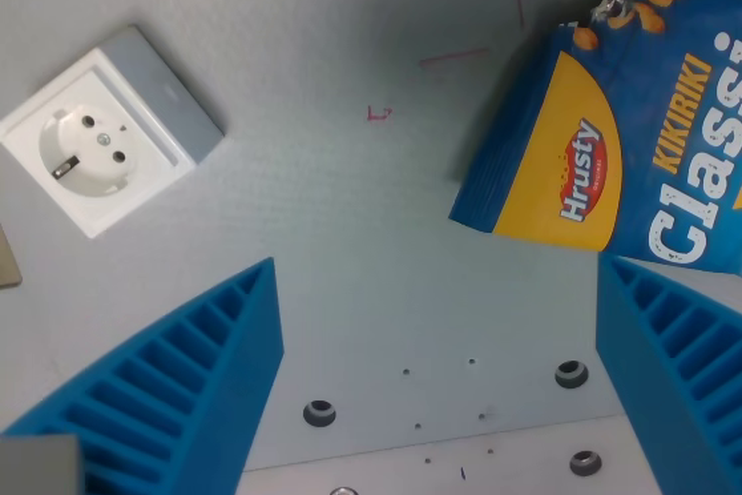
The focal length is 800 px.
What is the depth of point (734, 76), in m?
0.295
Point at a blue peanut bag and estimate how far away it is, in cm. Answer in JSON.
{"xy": [672, 129], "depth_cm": 30.4}
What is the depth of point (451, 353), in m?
0.365
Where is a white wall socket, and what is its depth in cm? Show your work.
Position in the image: (113, 129)
Opposite edges: (43, 187), (178, 80)
Size in the image = √((178 - 43)² + (187 - 80)²) = 172 px
Actual size ≈ 6.1 cm
Distance from the camera = focal length × actual size / size in the image = 800 × 6.1 / 172 = 28.4 cm
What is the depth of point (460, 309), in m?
0.356
